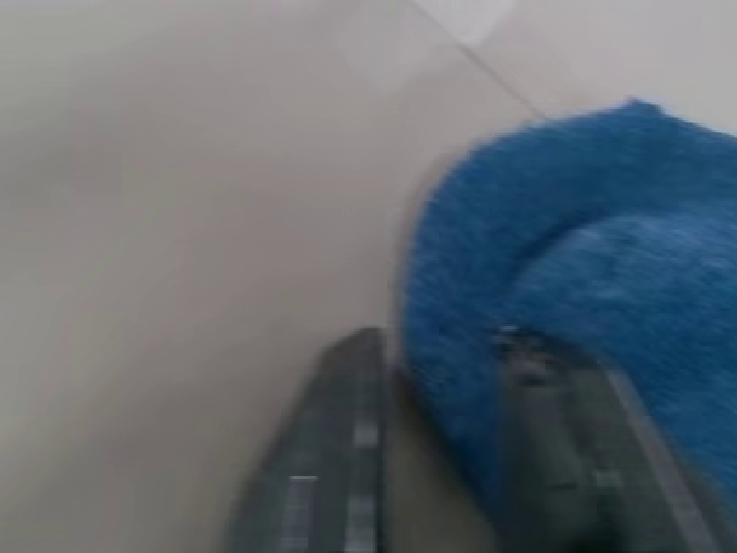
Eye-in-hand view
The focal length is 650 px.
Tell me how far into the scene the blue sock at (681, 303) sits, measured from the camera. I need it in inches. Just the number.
4
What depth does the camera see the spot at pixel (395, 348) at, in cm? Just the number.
10
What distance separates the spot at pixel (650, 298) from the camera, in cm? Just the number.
10
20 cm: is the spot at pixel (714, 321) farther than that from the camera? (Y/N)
N
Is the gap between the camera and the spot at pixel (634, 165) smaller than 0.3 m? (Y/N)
Y
